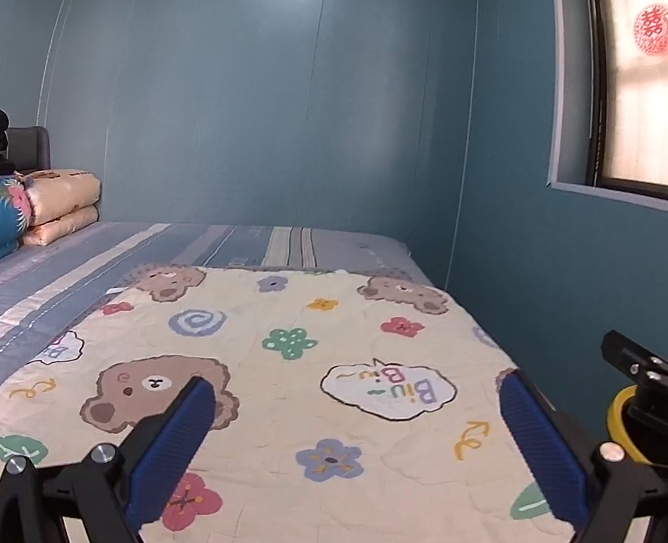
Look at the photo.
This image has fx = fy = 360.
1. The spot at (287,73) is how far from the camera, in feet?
5.4
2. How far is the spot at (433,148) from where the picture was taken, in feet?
5.8
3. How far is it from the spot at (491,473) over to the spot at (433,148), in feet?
5.7
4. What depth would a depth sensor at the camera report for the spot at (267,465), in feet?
1.2
